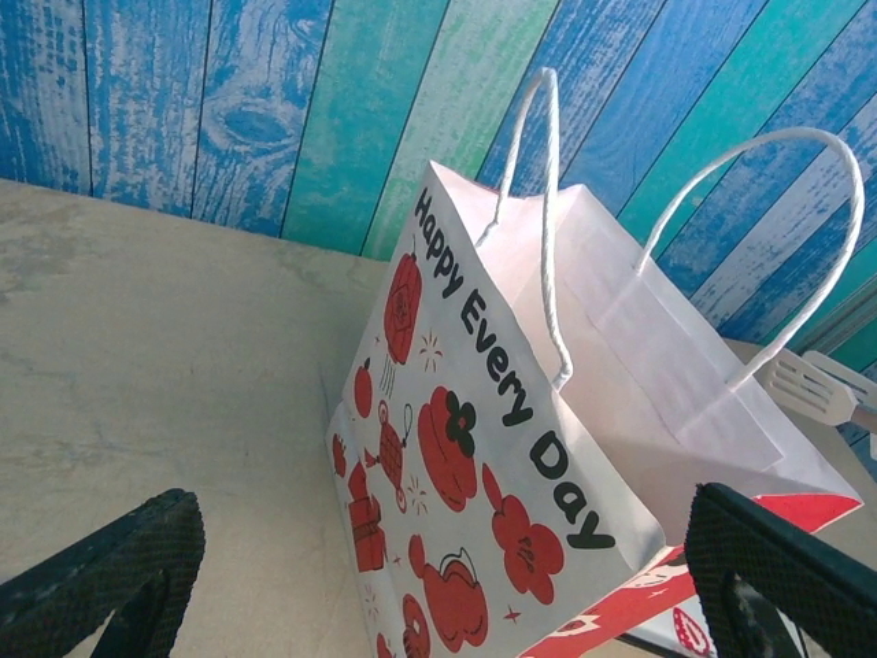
[request] Relative to the gripper, how far over to the left or right is the bag located at (548, 451)? Report lengths in cm. Leave out the unit. Positive means right.
[reply] +3.6
[request] how far in front of the tool tip is the bag located at (548, 451), along the approach
Report lengths in cm. Leave out the unit.
[reply] 7.7
